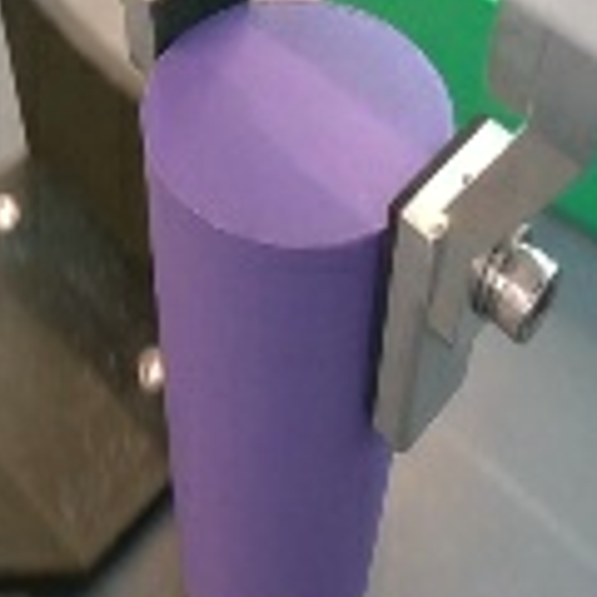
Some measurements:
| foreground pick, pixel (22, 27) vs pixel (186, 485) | Pixel (186, 485). |
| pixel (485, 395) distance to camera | 24.4 cm. |
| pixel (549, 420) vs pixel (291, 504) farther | Pixel (549, 420). |
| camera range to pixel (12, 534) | 18.6 cm. |
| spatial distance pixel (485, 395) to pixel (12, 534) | 14.3 cm. |
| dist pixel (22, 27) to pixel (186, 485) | 14.5 cm. |
